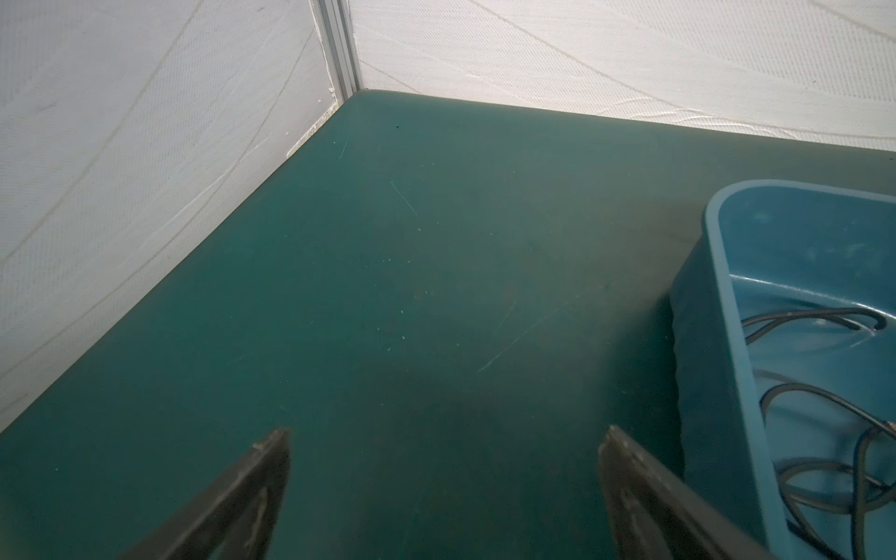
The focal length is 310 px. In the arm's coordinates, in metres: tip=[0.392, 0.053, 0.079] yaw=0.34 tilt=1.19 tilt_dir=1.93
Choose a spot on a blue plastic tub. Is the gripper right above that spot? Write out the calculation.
Blue plastic tub: at (798, 243)
Spot straight below the gripper: (445, 492)
Offset right in the image ≈ 0.212 m
Offset up in the image ≈ 0.107 m
Image right, in the arm's axes = (cos(yaw), sin(yaw)) = (cos(0.34), sin(0.34)) = (0.943, 0.333)
Image up, in the arm's axes = (-sin(yaw), cos(yaw)) = (-0.333, 0.943)
Move = offset right × image right + offset up × image up = 0.212 × (0.943, 0.333) + 0.107 × (-0.333, 0.943) = (0.164, 0.171) m
Goal = tip + move = (0.392, 0.053) + (0.164, 0.171) = (0.556, 0.224) m
Distance to move = √(0.164² + 0.171²) = 0.237 m
Lined up (within 0.02 m)? 0.237 ≥ 0.02, so no
